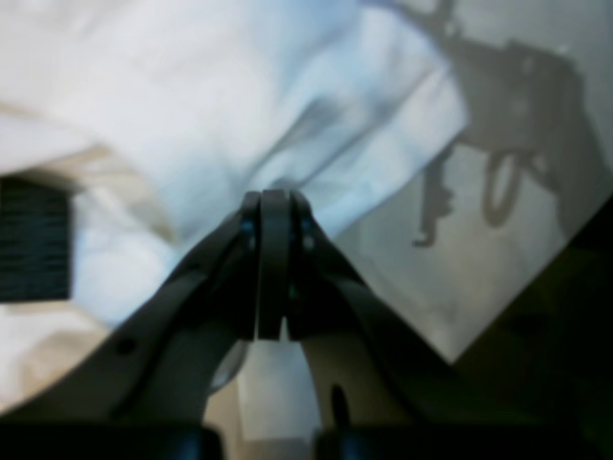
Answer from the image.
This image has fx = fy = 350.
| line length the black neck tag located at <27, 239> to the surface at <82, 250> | 2 cm |
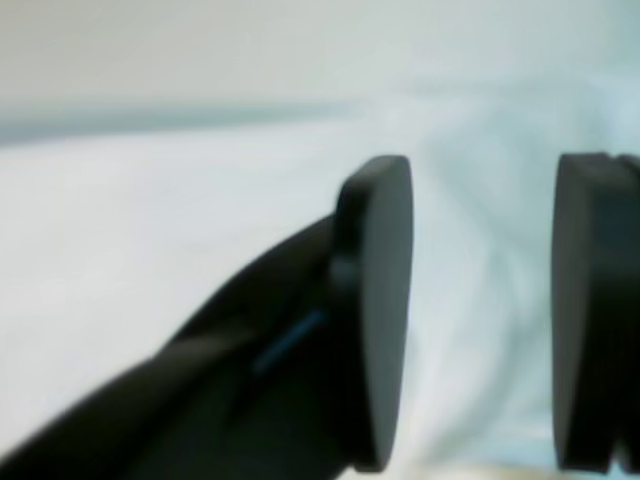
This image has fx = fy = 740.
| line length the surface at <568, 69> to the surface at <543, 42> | 1 cm |
